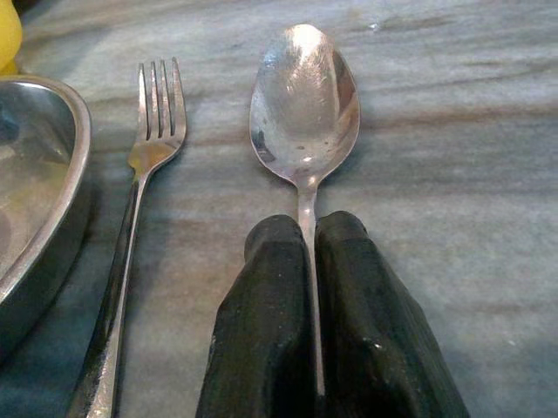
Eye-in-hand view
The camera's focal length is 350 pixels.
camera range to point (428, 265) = 9.1 centimetres
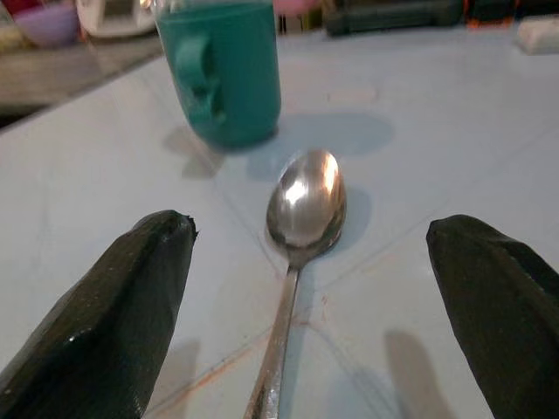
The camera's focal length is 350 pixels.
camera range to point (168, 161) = 26.8 centimetres
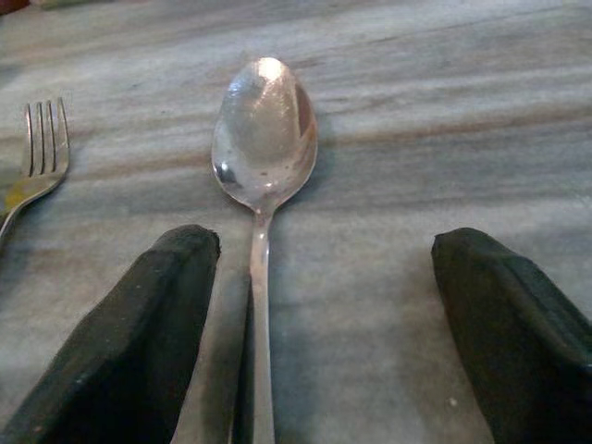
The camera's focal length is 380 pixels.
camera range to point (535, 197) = 10.9 centimetres
